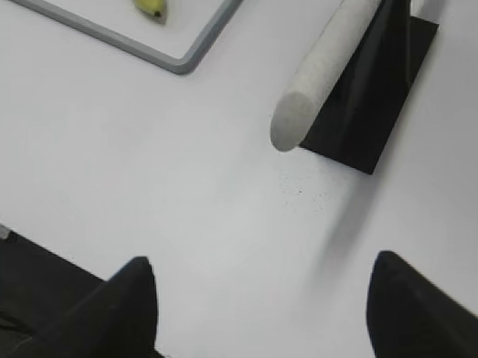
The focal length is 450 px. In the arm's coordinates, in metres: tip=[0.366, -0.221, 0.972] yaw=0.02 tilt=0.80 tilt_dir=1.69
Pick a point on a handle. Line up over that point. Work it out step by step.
Handle: pixel (325, 72)
Where the gripper would land: (289, 339)
Gap right in the image ≈ 0.025 m
Gap up in the image ≈ 0.111 m
Image right, in the arm's axes = (cos(yaw), sin(yaw)) = (cos(0.02), sin(0.02)) = (1.000, 0.020)
Image up, in the arm's axes = (-sin(yaw), cos(yaw)) = (-0.020, 1.000)
Move = gap right * image right + gap up * image up = 0.025 * (1.000, 0.020) + 0.111 * (-0.020, 1.000) = (0.023, 0.112) m
Target = tip + move = (0.366, -0.221) + (0.023, 0.112) = (0.389, -0.109) m
Length of the move = sqrt(0.023^2 + 0.112^2) = 0.114 m
Lined up before moving (within 0.02 m)? 0.114 >= 0.02, so no
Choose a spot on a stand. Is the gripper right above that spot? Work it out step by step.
Stand: pixel (379, 96)
Where the gripper would land: (289, 339)
Gap right in the image ≈ 0.079 m
Gap up in the image ≈ 0.185 m
Image right, in the arm's axes = (cos(yaw), sin(yaw)) = (cos(0.02), sin(0.02)) = (1.000, 0.020)
Image up, in the arm's axes = (-sin(yaw), cos(yaw)) = (-0.020, 1.000)
Move = gap right * image right + gap up * image up = 0.079 * (1.000, 0.020) + 0.185 * (-0.020, 1.000) = (0.075, 0.187) m
Target = tip + move = (0.366, -0.221) + (0.075, 0.187) = (0.441, -0.034) m
Length of the move = sqrt(0.075^2 + 0.187^2) = 0.201 m
Lined up (within 0.02 m)? 0.201 >= 0.02, so no
